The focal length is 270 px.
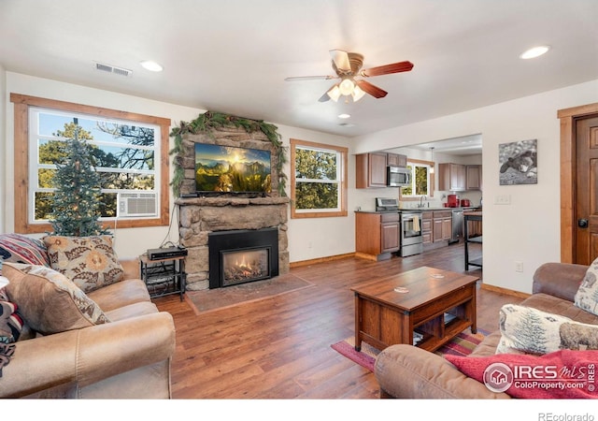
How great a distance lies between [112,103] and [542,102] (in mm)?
5099

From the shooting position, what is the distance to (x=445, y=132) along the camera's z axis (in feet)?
13.4

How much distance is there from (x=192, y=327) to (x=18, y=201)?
2252 mm

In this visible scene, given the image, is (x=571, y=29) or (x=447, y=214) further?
(x=447, y=214)

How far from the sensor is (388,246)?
5.38 metres

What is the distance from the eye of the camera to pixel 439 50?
2.28 m

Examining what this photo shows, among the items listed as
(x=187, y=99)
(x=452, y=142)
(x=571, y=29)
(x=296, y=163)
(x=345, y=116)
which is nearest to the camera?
(x=571, y=29)

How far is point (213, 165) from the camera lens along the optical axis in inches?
152

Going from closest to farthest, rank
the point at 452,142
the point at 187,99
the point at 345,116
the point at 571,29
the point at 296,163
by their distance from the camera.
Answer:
the point at 571,29
the point at 187,99
the point at 345,116
the point at 296,163
the point at 452,142

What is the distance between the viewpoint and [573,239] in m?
3.02

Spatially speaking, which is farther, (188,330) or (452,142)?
(452,142)

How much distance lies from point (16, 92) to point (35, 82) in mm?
192

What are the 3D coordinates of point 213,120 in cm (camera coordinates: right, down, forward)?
(-121, -128, 385)

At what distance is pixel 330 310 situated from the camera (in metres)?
2.94

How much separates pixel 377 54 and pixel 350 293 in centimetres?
267

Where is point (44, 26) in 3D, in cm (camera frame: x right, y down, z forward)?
(-187, -135, 199)

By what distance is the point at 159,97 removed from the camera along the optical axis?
3.42m

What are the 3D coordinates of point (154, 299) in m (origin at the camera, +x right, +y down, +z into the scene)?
(-1.73, 1.07, 3.25)

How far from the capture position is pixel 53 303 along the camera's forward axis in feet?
3.62

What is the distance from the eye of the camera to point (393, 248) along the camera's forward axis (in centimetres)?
551

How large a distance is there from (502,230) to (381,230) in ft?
6.59

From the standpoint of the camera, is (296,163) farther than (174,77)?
Yes

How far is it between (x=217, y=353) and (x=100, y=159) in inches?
108
